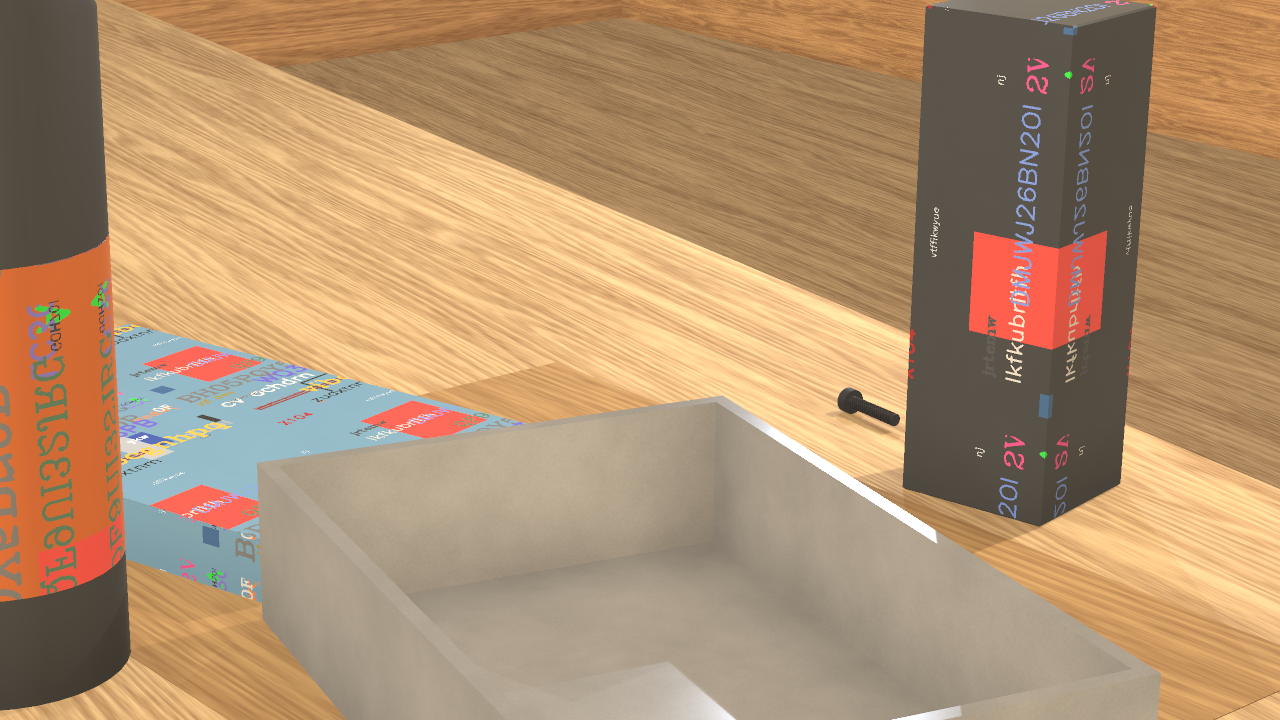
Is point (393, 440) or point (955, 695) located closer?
point (955, 695)

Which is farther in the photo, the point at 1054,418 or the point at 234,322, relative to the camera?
the point at 234,322

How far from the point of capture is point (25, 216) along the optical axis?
820 mm

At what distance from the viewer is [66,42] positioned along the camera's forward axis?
81.8 centimetres

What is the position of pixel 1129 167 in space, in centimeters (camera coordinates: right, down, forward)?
(19.9, -7.8, 103.5)

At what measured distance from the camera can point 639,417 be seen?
98.1cm

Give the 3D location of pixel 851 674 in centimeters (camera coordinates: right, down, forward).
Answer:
(7.4, 11.1, 89.5)

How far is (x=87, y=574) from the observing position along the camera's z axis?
87.0cm

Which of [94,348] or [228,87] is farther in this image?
[228,87]

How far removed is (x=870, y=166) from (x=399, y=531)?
3.326 meters

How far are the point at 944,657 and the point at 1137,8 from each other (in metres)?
0.302

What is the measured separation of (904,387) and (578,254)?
0.280 metres

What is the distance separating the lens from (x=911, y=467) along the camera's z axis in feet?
3.527

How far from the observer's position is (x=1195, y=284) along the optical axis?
356.9cm

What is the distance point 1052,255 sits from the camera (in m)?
1.006

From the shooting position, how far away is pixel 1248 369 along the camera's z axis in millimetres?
3202

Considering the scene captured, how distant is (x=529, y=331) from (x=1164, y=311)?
228.5cm
